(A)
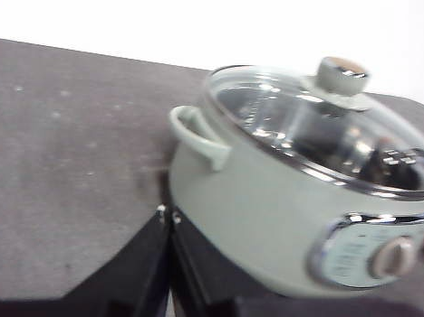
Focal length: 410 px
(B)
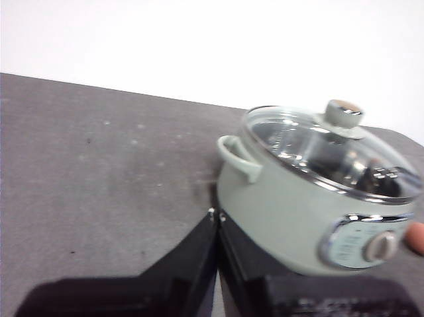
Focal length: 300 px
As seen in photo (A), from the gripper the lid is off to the right.
